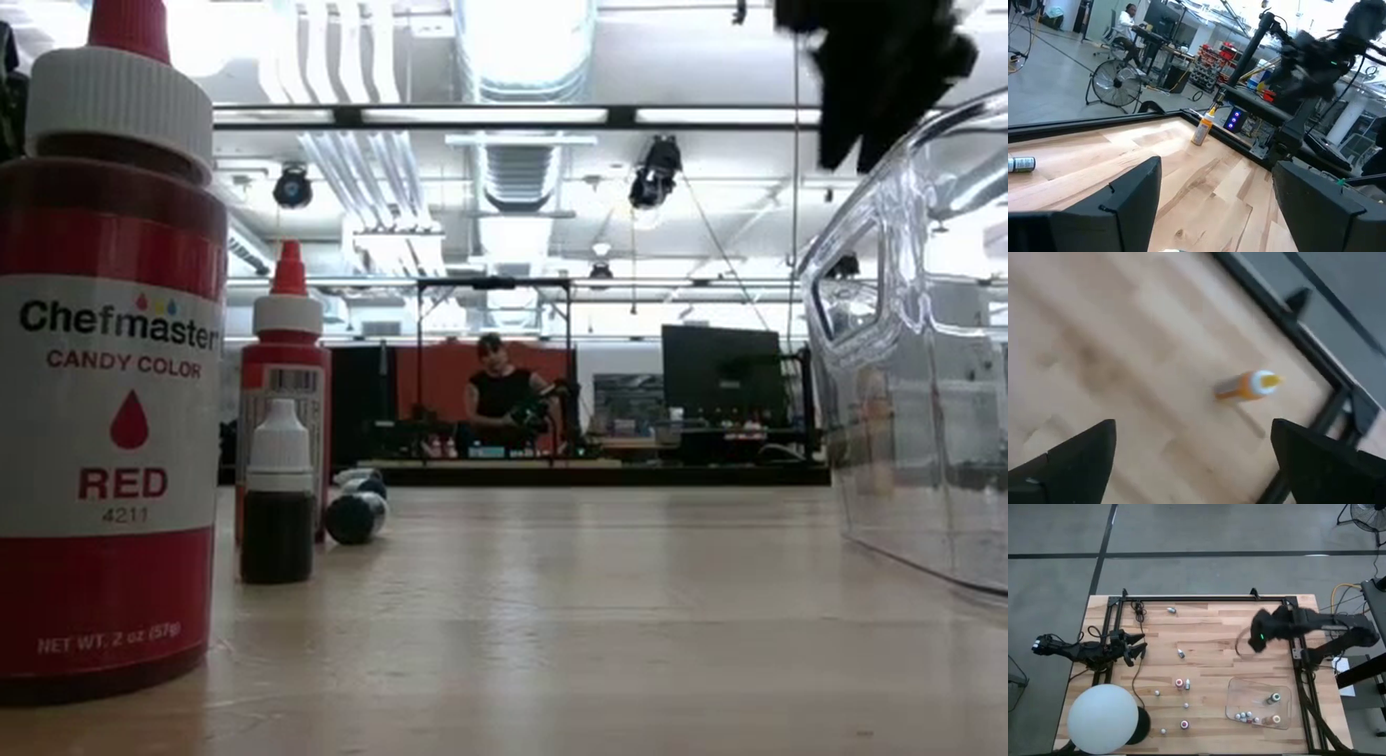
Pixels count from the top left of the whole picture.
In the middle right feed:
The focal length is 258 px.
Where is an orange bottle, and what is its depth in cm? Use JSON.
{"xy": [1248, 384], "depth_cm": 28.2}
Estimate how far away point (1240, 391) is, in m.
0.299
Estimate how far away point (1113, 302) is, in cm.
34.5
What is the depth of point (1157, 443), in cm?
33.5
